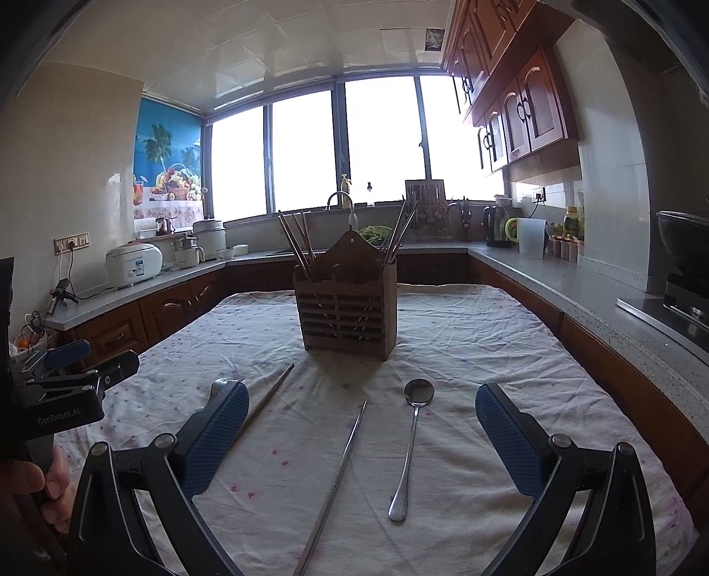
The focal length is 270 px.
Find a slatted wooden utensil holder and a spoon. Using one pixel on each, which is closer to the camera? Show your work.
Slatted wooden utensil holder: pixel (348, 310), depth ≈ 39.8 cm
Spoon: pixel (419, 391), depth ≈ 29.3 cm
Comparison: 29.3 < 39.8
Closer: spoon
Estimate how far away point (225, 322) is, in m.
0.60
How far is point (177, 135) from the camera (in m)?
1.64
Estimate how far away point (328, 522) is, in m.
0.15
